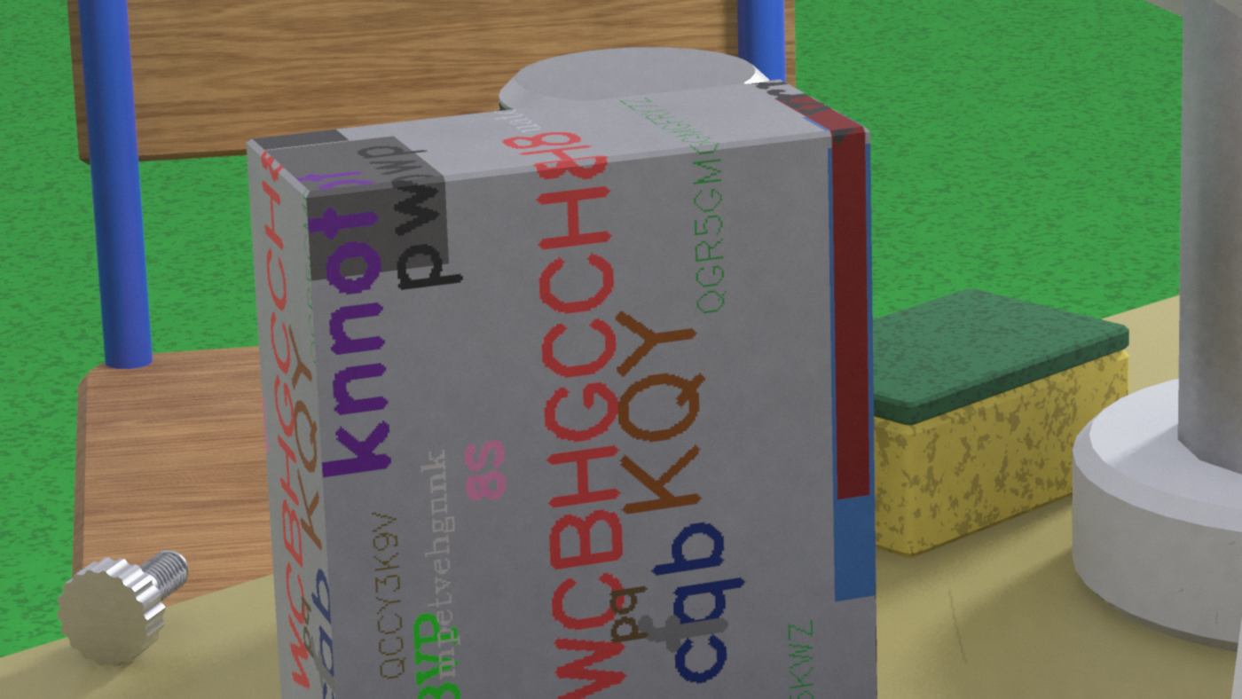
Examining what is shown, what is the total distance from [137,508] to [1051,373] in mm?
1082

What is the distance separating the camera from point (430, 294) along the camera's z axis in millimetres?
588

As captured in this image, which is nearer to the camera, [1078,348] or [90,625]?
[90,625]

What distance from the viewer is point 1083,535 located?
2.951ft

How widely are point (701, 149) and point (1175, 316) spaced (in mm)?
546

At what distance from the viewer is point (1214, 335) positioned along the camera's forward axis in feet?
2.88

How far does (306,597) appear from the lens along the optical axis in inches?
24.11

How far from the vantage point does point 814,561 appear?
624mm

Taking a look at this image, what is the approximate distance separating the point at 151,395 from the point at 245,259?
1.98m

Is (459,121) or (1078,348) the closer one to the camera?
(459,121)

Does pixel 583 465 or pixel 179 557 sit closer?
pixel 583 465

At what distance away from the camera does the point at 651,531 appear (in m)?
0.61

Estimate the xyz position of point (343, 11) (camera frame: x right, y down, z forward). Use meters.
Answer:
(-0.160, -0.194, 2.173)

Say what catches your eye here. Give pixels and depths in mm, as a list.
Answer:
- bolt (119, 606): 875 mm

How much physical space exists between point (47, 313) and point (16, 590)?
82.4 cm

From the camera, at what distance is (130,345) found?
220.2cm

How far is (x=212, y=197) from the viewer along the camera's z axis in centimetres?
438.5

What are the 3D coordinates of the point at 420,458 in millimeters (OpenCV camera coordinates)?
(-32, 17, 595)
